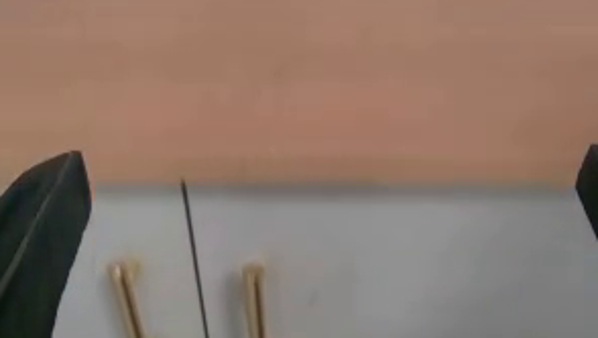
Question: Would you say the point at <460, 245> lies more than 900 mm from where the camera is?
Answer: nope

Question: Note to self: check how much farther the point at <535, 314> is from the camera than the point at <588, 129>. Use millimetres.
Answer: around 76 mm

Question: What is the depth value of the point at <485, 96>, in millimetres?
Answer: around 386 mm

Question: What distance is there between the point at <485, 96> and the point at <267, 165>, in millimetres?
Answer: around 139 mm

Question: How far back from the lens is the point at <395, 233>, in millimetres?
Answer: around 382 mm

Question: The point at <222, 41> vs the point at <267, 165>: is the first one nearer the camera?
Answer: nope

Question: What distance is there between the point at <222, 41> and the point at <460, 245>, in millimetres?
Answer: around 202 mm

